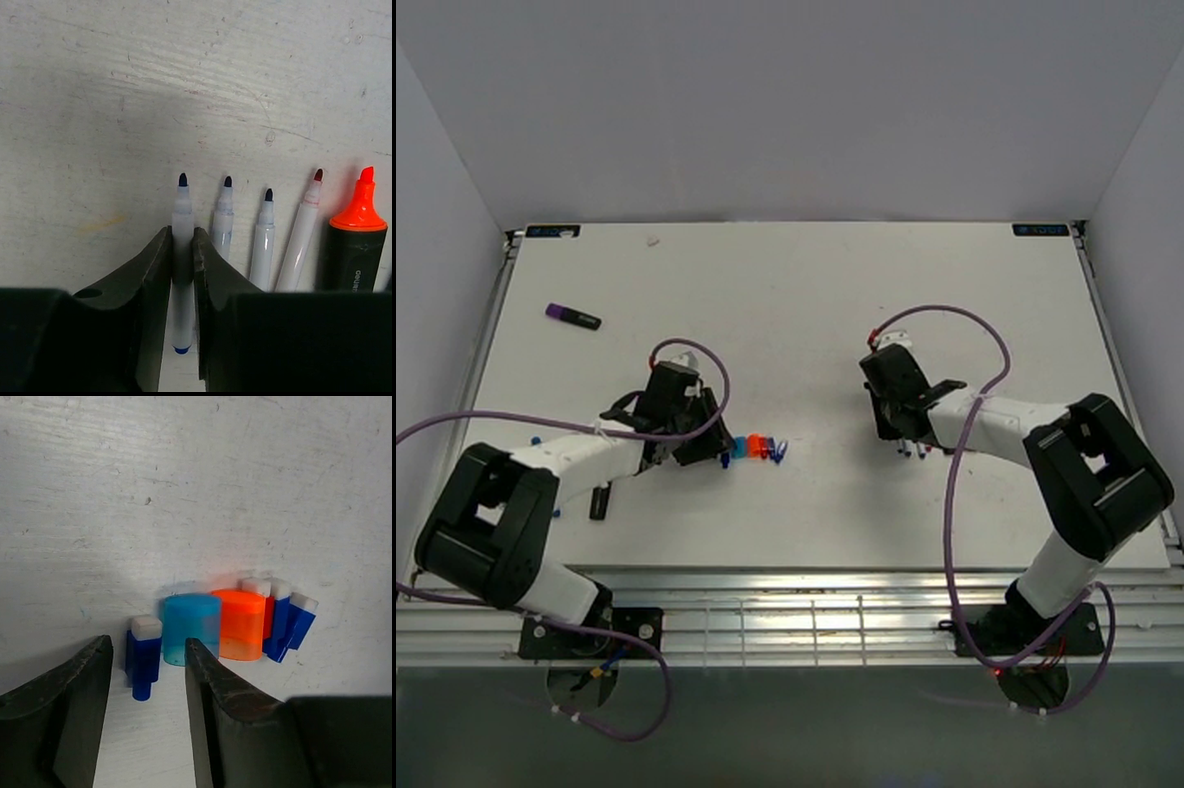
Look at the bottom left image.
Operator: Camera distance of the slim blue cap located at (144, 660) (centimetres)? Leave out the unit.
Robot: 15.0
